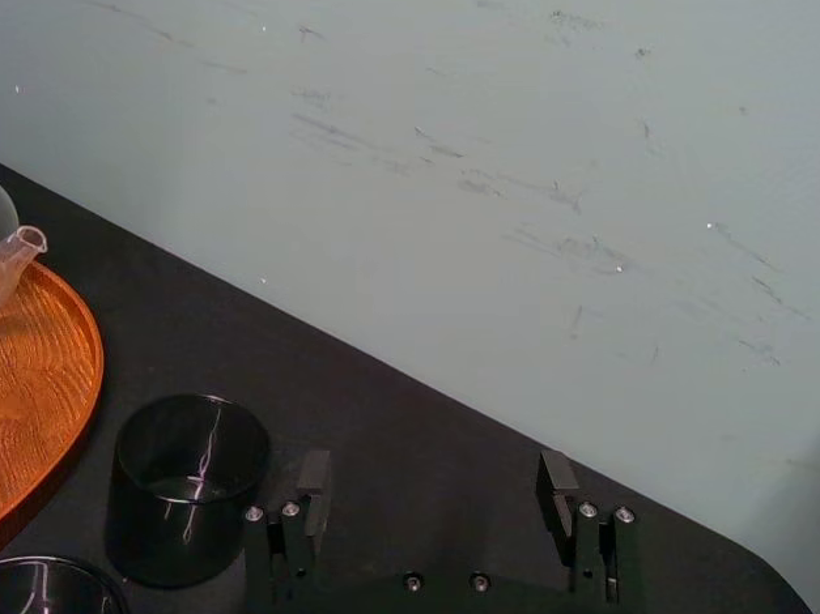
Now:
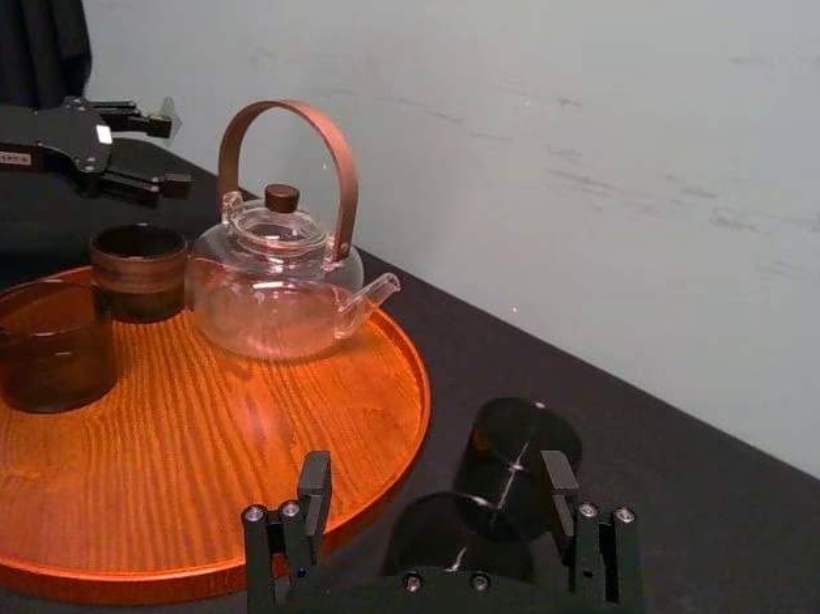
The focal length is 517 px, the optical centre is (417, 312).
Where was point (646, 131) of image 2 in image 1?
[393, 75]
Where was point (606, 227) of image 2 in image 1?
[355, 187]
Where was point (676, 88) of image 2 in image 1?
[423, 27]
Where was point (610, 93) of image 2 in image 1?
[354, 25]
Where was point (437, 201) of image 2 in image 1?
[165, 145]
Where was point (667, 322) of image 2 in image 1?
[421, 295]
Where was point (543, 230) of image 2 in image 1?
[289, 187]
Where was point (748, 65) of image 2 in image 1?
[492, 11]
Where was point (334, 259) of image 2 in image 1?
out of view
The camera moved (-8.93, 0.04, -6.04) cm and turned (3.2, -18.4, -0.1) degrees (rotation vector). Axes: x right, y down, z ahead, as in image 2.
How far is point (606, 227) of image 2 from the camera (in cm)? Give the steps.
Match in image 1: (355, 187)
Lens distortion: small
Corrected for the turn = (355, 187) rotated by (-3.2, 18.4, 0.1) degrees = (523, 216)
Shift in x = 523 - 606 = -83 px
Pixels from centre = 523 - 417 = 106 px
Depth = (focal length · move right - pixels from centre · move ahead) / shift = (517 · (-8.93) - 106 · (-6.04)) / (-83) = (-4616.81 - (-640.24)) / (-83) = -3976.57 / (-83) = 47.9 cm
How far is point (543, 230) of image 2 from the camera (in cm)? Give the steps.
Match in image 1: (289, 187)
Lens distortion: small
Corrected for the turn = (289, 187) rotated by (-3.2, 18.4, 0.1) degrees = (458, 220)
Shift in x = 458 - 543 = -85 px
Pixels from centre = 458 - 417 = 41 px
Depth = (focal length · move right - pixels from centre · move ahead) / shift = (517 · (-8.93) - 41 · (-6.04)) / (-85) = (-4616.81 - (-247.64)) / (-85) = -4369.17 / (-85) = 51.4 cm
